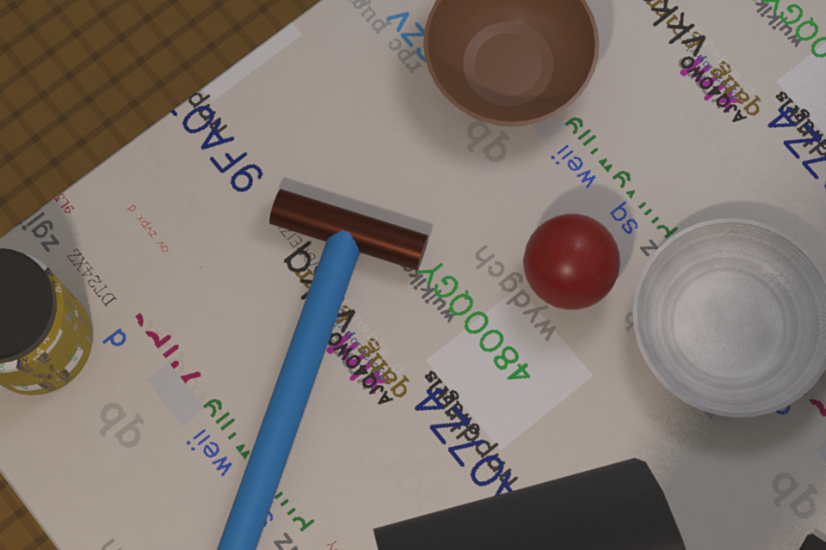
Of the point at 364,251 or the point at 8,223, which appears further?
the point at 8,223

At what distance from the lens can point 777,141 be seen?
1151 mm

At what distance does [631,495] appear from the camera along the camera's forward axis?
0.468m

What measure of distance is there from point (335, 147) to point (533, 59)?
0.158 metres

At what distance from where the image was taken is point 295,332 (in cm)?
109.9

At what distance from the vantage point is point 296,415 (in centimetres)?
108.3

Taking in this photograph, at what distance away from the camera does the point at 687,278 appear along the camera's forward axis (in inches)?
44.11

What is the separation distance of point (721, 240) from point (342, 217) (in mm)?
266

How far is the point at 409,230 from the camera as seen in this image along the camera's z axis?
111.4 centimetres

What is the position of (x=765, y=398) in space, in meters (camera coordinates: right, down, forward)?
(0.241, 0.085, 1.088)

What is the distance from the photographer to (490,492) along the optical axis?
42.92 inches

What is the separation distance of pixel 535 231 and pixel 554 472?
166 mm

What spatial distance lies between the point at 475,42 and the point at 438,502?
337 millimetres

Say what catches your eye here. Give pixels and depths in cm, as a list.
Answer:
- bowl [732,317]: 111.5 cm
- hammer [309,342]: 109.1 cm

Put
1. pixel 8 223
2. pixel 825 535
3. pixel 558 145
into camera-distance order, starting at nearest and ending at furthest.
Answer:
1. pixel 825 535
2. pixel 558 145
3. pixel 8 223

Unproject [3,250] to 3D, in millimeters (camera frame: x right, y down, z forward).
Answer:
(-261, -16, 1013)

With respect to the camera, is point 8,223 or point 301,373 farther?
point 8,223

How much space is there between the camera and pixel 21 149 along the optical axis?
1.906m
